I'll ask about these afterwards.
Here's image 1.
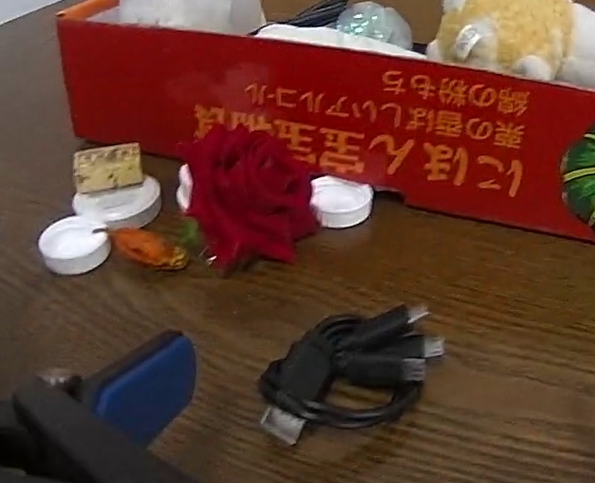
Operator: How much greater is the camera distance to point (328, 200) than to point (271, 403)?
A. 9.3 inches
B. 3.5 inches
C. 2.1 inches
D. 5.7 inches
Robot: B
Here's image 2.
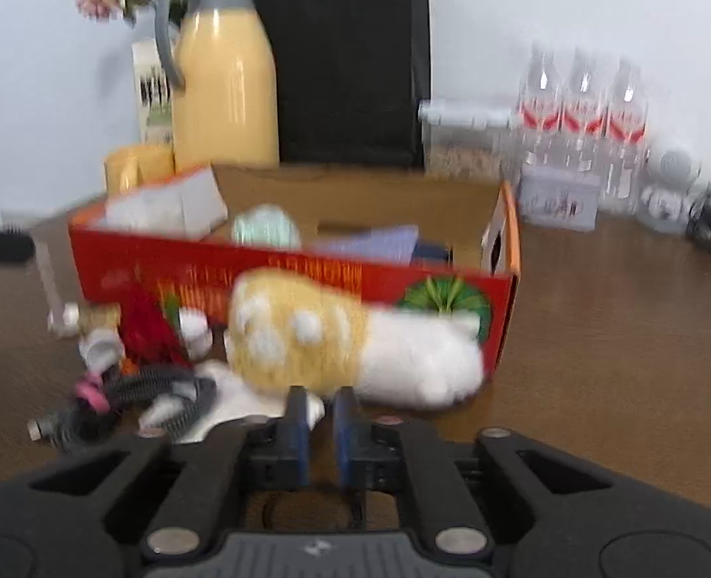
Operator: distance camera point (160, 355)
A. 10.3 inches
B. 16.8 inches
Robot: A
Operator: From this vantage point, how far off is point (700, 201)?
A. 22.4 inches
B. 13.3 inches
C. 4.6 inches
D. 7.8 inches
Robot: A
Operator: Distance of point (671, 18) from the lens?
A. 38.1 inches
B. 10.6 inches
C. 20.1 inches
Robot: C
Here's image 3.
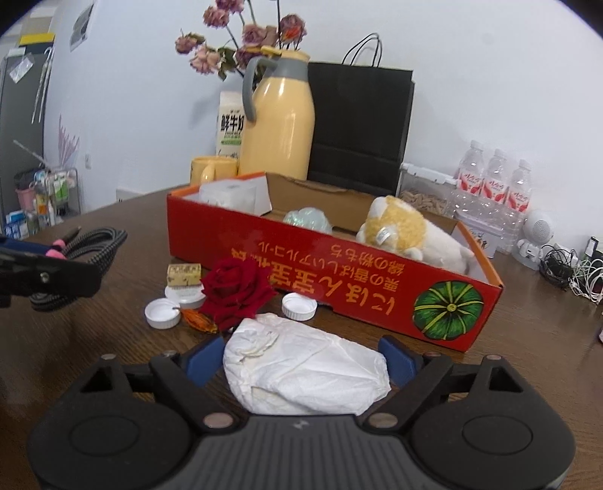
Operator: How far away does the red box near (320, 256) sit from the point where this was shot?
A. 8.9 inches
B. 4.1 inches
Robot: A
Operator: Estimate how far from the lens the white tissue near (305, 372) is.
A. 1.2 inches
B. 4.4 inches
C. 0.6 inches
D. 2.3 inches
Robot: B
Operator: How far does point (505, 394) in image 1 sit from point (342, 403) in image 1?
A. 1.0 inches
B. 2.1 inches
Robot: B
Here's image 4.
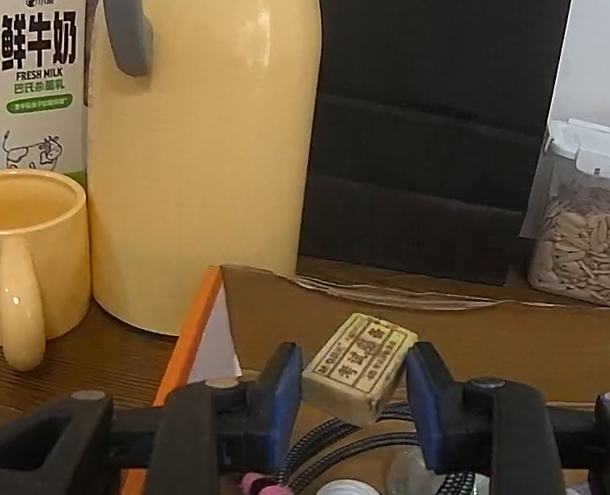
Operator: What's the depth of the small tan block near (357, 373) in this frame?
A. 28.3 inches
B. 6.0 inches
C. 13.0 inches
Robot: B
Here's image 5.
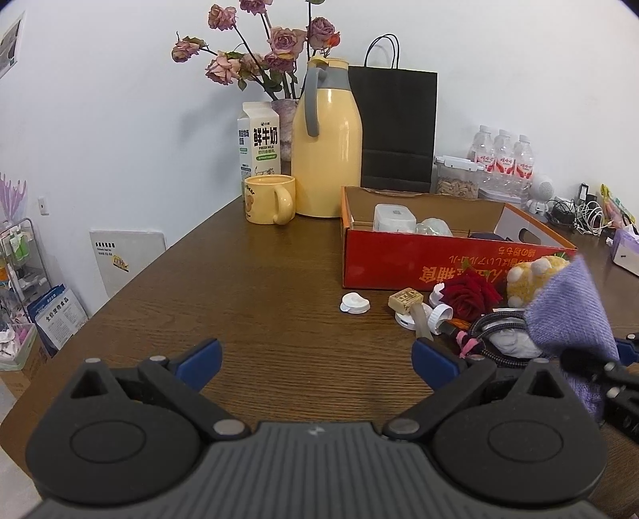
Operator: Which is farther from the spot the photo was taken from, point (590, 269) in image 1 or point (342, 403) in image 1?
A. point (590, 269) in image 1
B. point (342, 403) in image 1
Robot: A
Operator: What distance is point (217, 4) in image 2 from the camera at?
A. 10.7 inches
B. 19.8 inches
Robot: B
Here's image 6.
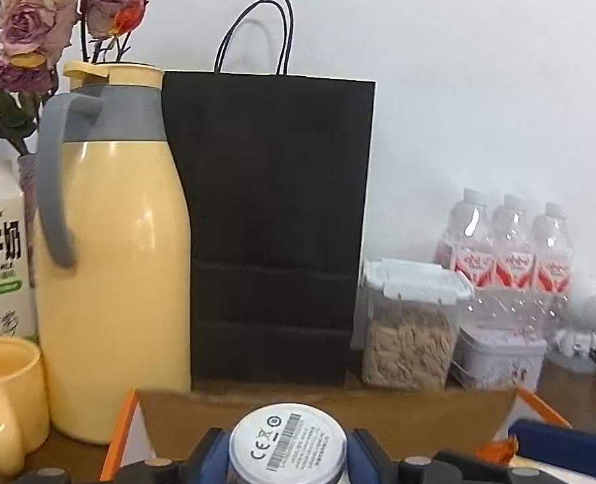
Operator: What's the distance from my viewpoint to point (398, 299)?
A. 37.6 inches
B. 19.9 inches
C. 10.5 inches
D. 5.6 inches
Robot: B
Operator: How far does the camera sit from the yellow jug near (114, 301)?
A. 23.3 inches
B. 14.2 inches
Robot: B
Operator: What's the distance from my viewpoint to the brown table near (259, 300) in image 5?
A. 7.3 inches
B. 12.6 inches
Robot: B
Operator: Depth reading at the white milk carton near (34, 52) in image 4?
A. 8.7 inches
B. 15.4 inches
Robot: B
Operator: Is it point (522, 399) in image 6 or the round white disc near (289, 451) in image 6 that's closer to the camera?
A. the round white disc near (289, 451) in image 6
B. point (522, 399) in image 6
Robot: A
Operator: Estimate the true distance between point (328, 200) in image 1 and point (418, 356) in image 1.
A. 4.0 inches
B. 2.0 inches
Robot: A
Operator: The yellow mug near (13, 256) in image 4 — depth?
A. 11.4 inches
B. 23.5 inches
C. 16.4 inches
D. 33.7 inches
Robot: A
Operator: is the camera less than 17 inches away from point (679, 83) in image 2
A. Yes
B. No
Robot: B
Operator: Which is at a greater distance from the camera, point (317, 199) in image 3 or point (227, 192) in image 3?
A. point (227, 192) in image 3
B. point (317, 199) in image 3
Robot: B
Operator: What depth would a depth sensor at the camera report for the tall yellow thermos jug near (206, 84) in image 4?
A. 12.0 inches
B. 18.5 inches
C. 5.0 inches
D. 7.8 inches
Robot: A
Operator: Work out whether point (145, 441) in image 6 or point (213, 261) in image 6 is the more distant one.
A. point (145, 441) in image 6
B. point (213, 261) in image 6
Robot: B
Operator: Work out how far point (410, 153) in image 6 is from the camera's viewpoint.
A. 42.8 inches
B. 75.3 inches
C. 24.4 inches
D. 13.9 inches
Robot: C
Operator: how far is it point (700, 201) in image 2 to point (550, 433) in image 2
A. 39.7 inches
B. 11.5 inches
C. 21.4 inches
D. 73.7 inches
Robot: C
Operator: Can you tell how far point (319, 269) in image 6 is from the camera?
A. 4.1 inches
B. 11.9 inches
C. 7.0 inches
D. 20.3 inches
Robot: D
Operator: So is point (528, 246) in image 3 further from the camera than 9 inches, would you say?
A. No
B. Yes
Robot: B
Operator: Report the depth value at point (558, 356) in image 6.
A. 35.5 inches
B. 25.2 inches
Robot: B
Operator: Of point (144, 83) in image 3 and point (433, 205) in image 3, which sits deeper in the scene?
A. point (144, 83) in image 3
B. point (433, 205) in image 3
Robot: A
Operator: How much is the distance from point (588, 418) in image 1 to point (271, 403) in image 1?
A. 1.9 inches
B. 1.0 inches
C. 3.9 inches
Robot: C
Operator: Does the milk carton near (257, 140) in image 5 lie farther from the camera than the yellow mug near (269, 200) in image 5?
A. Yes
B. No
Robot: A
